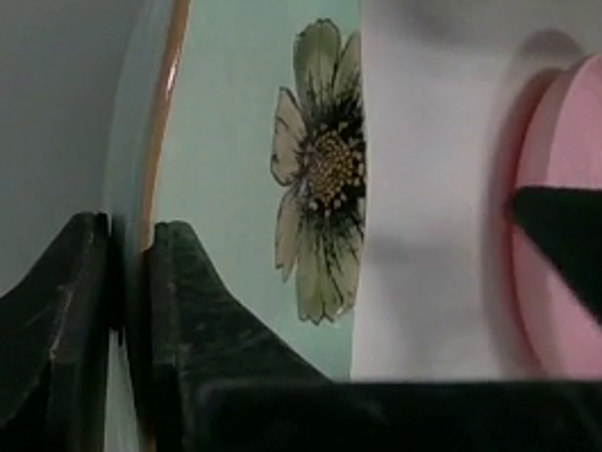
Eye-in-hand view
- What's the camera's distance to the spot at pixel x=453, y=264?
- about 42.3 cm
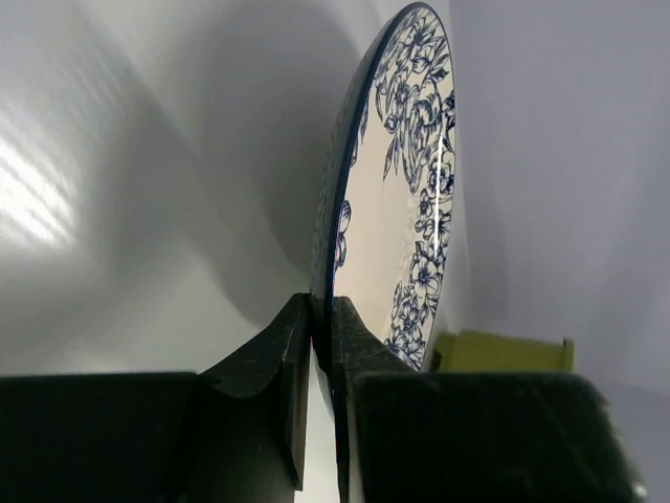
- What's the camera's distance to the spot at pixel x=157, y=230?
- about 14.1 cm
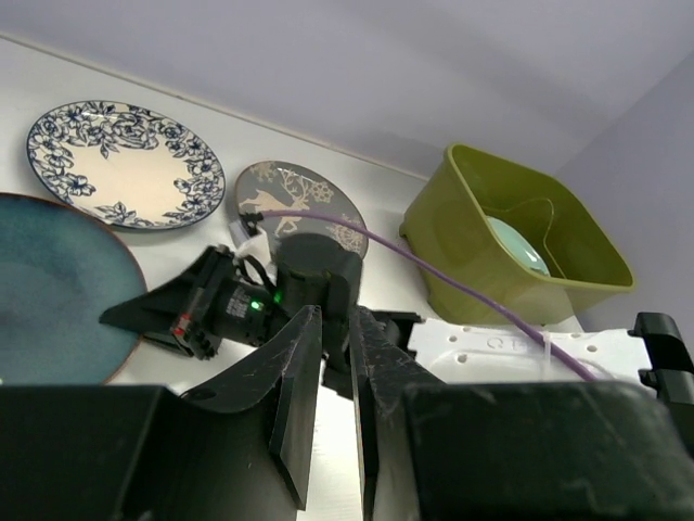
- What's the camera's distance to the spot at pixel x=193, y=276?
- about 40.0 cm
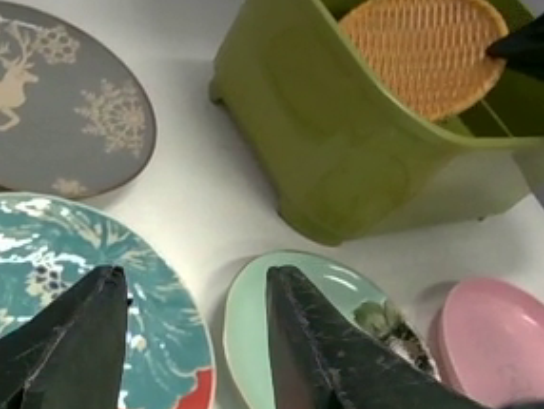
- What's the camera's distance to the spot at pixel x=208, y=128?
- about 68.7 cm
